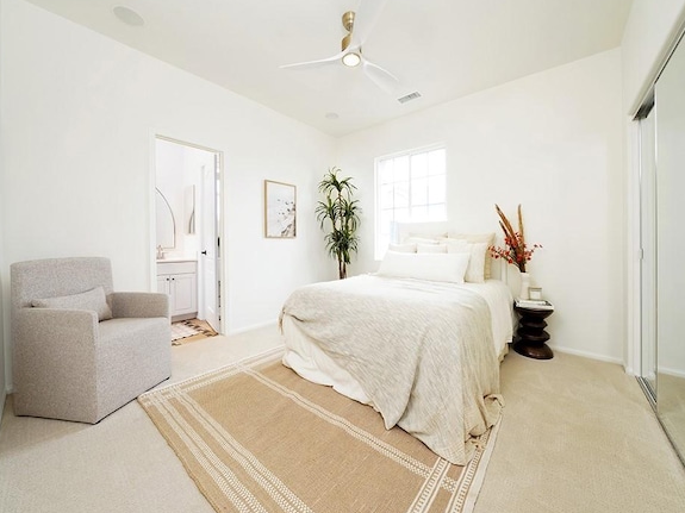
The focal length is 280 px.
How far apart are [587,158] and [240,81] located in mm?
3710

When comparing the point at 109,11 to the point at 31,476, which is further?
the point at 109,11

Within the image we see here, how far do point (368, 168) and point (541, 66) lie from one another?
2.31 metres

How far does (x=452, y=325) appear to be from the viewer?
1.51 meters

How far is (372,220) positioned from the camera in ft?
13.8

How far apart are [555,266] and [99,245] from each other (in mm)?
4311

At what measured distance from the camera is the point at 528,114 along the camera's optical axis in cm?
285

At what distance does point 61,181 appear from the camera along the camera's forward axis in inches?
90.5

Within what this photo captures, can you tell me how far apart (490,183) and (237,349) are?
3.31 meters

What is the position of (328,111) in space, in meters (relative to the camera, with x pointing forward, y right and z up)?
(3.76, -0.18, 2.01)

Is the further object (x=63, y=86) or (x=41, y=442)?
(x=63, y=86)

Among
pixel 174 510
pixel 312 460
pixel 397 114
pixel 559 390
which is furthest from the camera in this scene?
pixel 397 114

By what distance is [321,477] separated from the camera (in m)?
1.29

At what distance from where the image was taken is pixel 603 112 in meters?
2.46

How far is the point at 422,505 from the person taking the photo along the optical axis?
1136mm

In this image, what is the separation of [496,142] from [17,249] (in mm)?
4447

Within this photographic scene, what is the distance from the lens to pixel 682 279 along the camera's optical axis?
142 centimetres

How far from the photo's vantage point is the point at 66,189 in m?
2.32

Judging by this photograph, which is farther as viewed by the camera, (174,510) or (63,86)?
(63,86)

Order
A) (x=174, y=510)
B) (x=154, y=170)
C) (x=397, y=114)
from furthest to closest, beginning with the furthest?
(x=397, y=114), (x=154, y=170), (x=174, y=510)

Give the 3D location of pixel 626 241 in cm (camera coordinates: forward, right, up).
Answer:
(224, 242, 14)

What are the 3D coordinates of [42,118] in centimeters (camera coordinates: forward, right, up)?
(220, -230, 107)

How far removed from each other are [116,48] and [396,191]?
3.34 m
